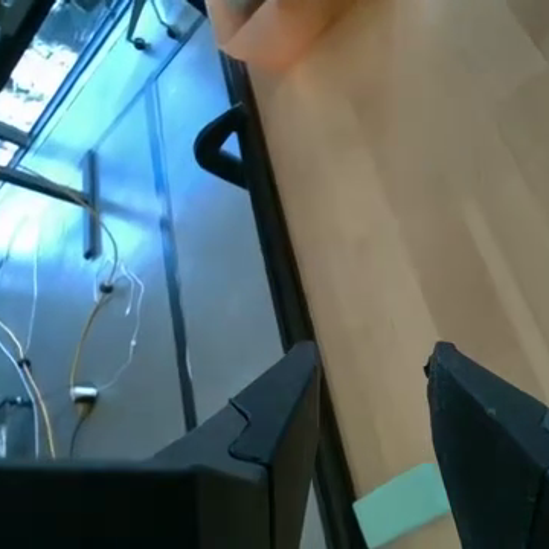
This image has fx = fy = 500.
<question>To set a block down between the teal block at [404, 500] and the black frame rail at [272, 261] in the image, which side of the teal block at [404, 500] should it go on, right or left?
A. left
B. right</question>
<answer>A</answer>
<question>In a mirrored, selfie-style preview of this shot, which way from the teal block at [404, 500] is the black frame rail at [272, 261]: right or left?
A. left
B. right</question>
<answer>B</answer>
